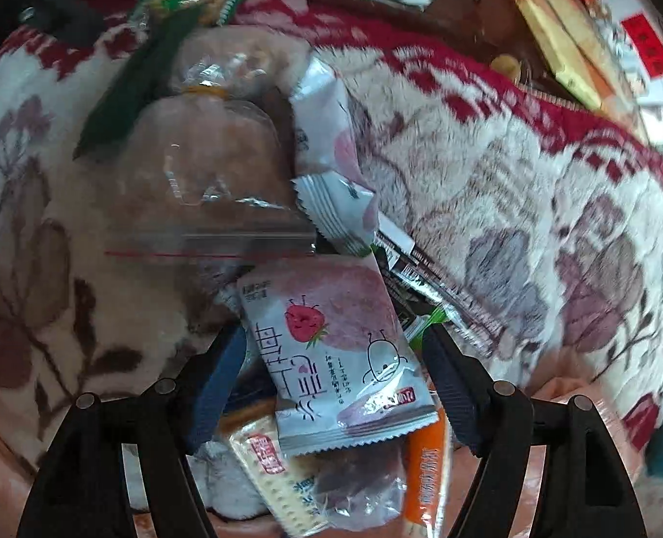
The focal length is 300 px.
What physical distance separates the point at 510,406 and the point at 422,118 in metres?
0.17

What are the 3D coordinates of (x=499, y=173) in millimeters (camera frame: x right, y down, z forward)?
(126, -70, 191)

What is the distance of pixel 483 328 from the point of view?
17.0 cm

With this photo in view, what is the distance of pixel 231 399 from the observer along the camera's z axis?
11.7 cm

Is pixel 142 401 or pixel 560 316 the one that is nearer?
pixel 142 401

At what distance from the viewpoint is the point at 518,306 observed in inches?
7.94

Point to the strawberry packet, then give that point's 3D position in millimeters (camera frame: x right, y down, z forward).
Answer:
[337, 355], at (2, 30, 102)

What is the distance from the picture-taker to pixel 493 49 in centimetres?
38.3

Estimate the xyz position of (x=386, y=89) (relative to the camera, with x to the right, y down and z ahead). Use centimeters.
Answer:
(3.5, -11.3, 16.2)

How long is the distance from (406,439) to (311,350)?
68 millimetres

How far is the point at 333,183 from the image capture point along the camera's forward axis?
0.09 metres

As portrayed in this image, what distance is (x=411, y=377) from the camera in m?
0.10

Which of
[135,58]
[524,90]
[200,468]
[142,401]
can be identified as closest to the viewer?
[142,401]

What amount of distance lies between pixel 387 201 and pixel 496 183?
0.328 feet

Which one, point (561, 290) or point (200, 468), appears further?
point (561, 290)

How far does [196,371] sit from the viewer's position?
81 mm

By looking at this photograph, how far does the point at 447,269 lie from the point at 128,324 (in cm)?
17.3

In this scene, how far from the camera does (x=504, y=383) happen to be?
0.07m
